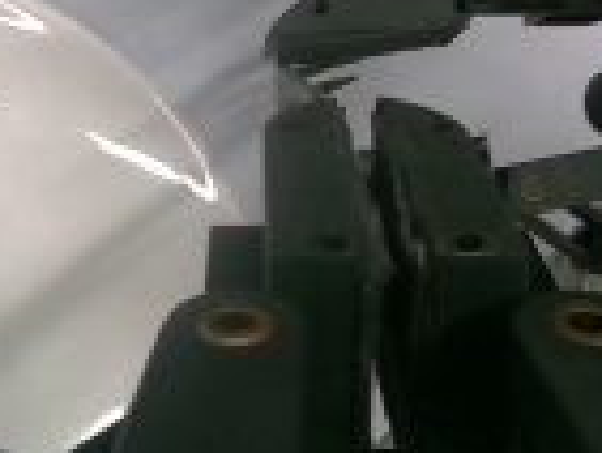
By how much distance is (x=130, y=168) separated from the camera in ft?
0.730

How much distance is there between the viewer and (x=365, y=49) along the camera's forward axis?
188mm

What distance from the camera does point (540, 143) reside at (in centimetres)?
37.7

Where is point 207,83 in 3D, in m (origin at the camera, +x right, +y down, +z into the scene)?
(-0.027, -0.041, 0.262)

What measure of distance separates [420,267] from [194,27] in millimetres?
190

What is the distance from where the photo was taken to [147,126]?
8.64 inches

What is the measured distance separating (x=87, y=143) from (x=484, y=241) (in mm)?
151

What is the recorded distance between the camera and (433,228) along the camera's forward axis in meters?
0.084

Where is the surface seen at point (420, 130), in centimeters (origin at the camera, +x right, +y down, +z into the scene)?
(1.4, -1.2, 10.9)

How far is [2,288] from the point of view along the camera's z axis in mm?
209

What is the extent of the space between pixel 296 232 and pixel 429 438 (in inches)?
0.84

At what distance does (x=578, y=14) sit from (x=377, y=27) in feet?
0.168

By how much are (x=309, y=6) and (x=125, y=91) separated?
58mm

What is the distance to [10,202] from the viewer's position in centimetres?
20.8

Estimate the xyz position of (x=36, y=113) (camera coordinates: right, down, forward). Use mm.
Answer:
(-60, -26, 207)

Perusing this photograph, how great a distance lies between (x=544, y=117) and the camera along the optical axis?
0.381 metres

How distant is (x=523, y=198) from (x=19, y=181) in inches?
4.35

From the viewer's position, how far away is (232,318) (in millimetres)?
75
